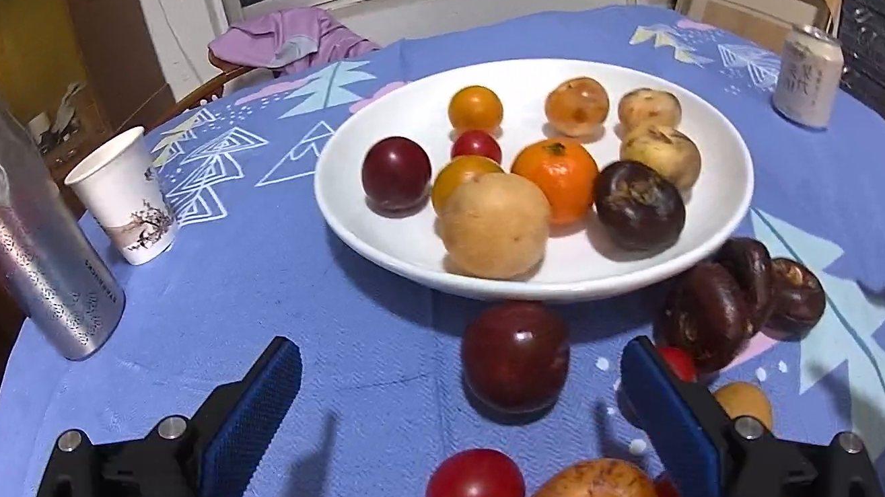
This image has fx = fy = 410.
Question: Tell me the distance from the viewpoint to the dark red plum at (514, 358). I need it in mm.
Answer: 127 mm

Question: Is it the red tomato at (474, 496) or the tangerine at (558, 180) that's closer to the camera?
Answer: The red tomato

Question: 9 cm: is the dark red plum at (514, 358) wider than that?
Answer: No

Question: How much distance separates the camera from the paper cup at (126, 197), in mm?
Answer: 211 mm

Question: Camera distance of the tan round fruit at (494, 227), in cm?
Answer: 16 cm

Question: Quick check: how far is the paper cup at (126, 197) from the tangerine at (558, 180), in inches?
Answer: 11 in

